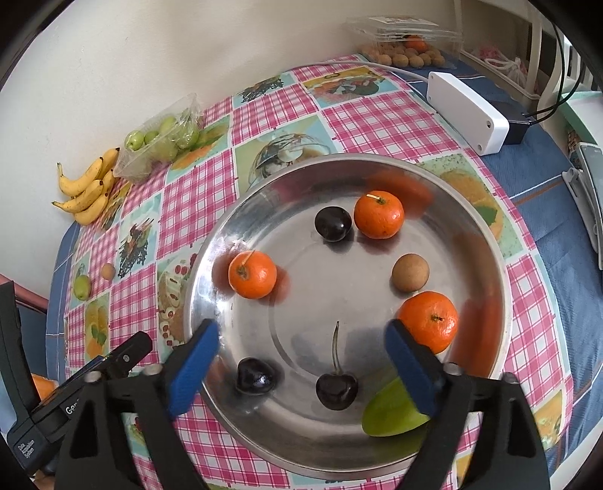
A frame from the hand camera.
Seen from the camera, the surface at (109, 195) lies at a depth of 39 centimetres.
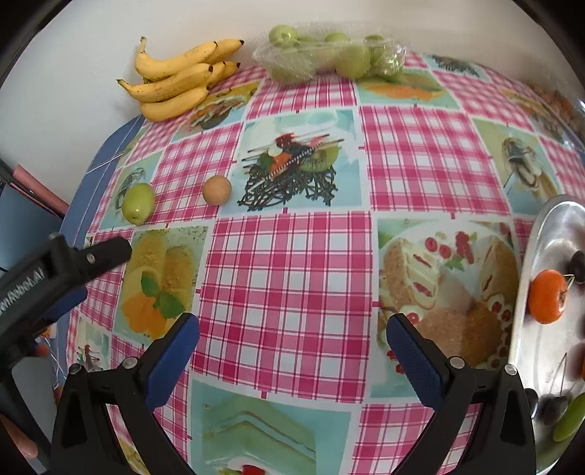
Seen from the camera, the surface at (221, 94) lies at a depth of 27 centimetres.
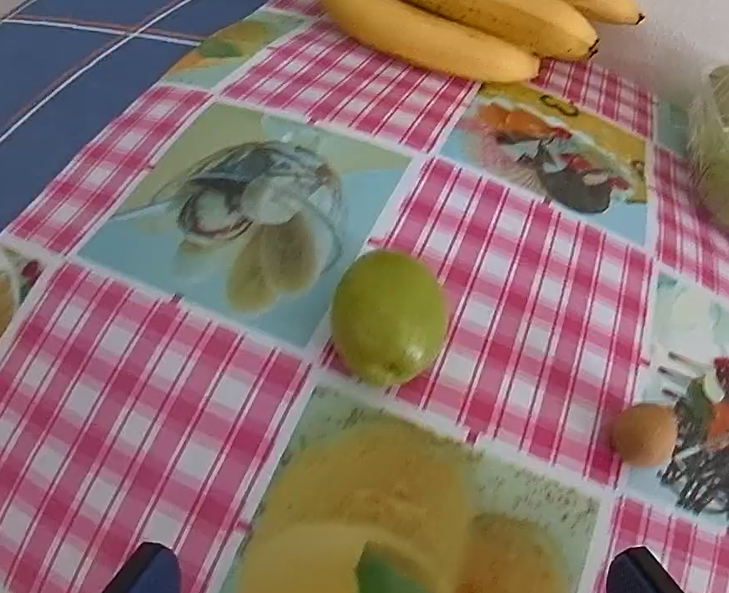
Seen from the camera, the surface at (329, 475) lies at a depth of 16 centimetres.
